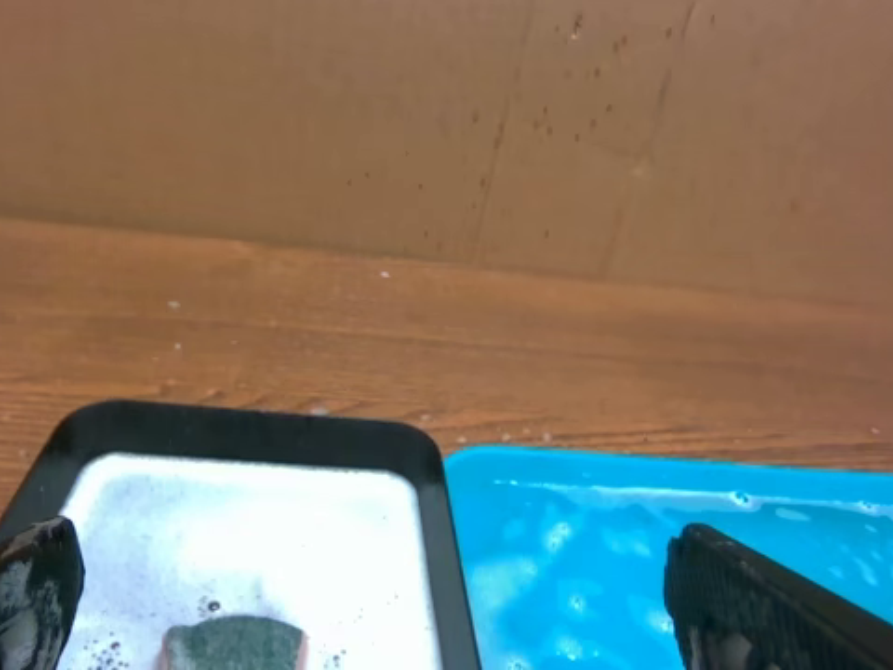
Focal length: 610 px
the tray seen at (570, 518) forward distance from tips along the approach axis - 183 millimeters
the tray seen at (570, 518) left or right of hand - Right
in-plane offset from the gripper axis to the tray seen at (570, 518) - Right 106 millimeters, then down 162 millimeters
